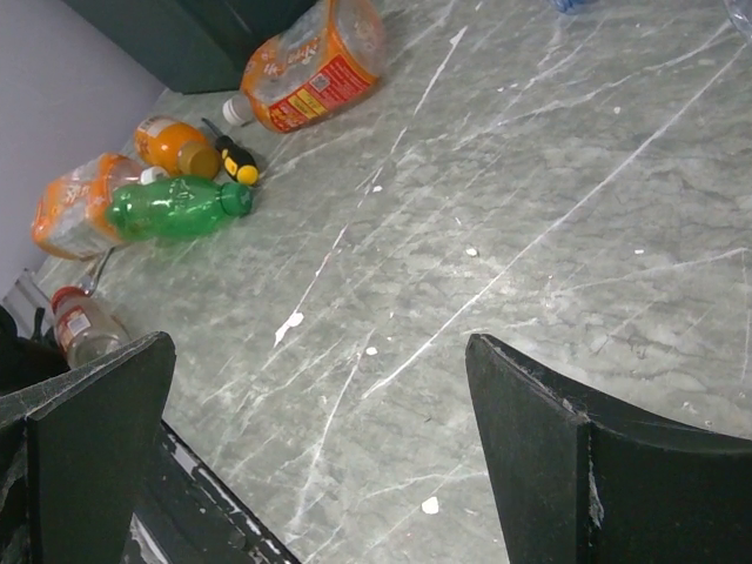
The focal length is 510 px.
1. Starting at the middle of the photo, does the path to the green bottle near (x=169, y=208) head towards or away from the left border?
towards
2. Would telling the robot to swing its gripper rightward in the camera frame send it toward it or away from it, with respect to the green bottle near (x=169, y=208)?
away from it
